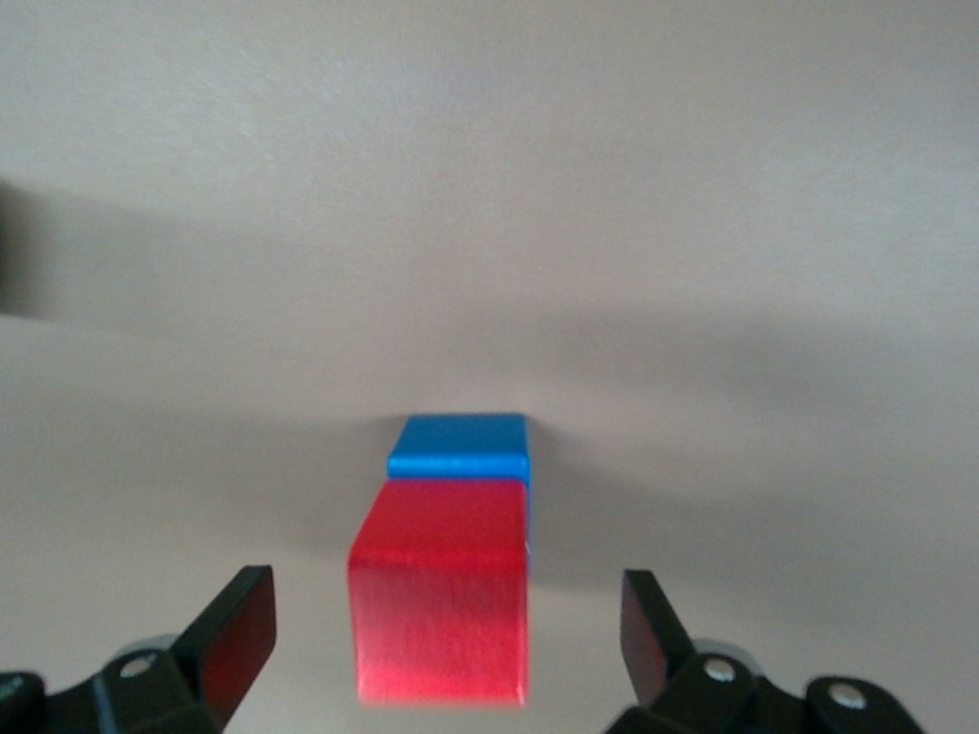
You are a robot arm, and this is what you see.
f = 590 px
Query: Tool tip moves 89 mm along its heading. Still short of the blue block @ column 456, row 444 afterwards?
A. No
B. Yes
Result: A.
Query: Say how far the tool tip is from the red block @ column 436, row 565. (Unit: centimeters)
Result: 1.4 cm
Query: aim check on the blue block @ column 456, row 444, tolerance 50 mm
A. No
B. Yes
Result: B.
